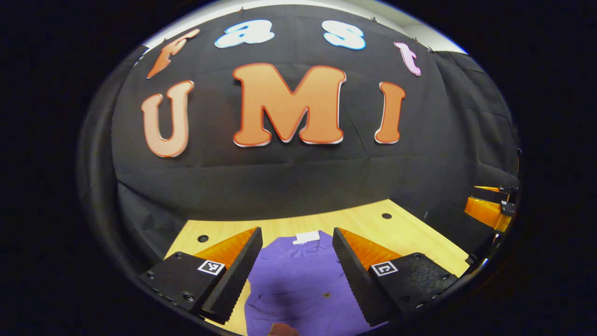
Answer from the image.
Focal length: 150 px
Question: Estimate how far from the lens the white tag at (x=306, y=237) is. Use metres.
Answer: Approx. 0.556 meters.

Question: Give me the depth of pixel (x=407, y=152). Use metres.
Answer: Approx. 0.630 meters.

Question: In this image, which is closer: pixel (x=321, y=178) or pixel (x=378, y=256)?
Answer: Pixel (x=378, y=256).

